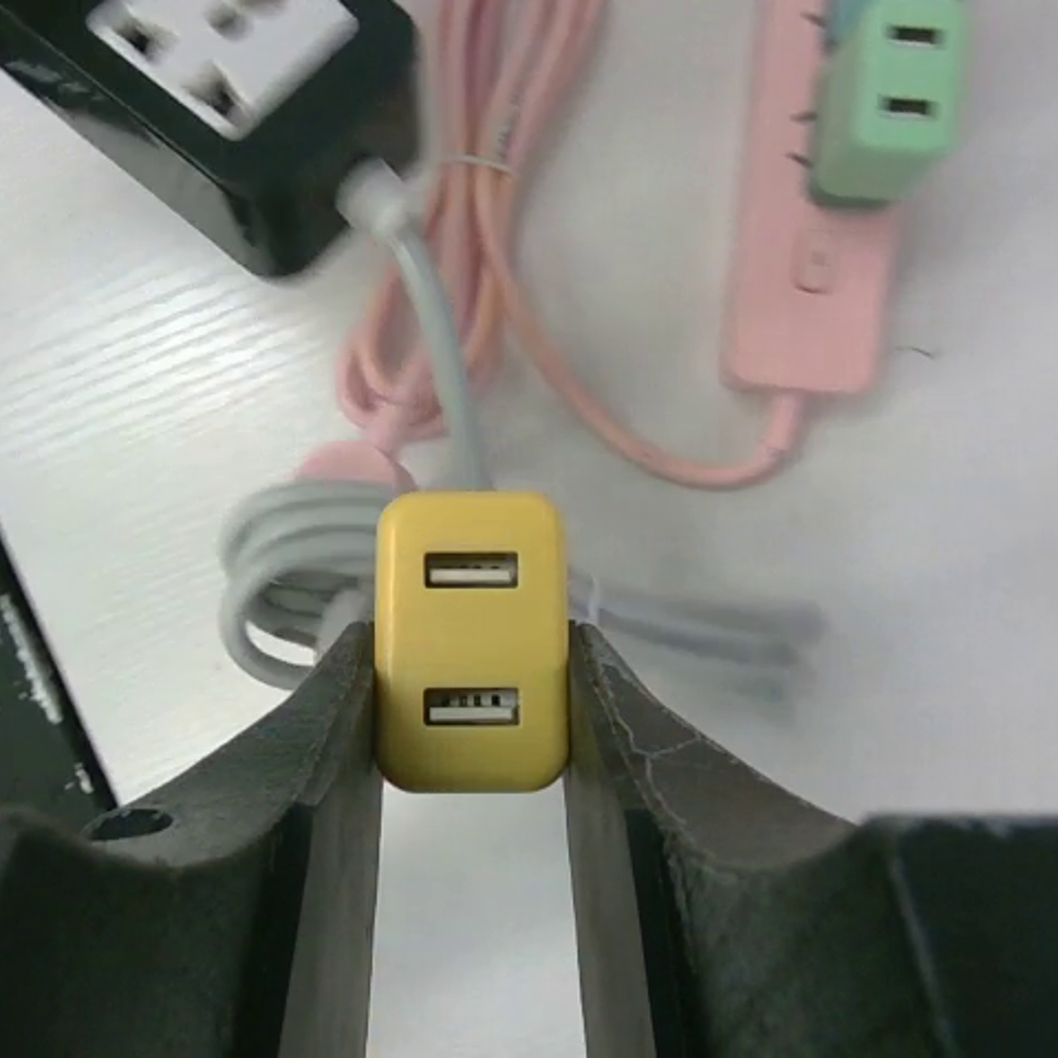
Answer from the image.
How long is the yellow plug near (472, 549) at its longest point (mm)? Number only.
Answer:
39
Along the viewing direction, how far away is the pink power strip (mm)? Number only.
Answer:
283
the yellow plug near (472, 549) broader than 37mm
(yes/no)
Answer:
No.
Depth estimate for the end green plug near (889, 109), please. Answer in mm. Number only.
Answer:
238
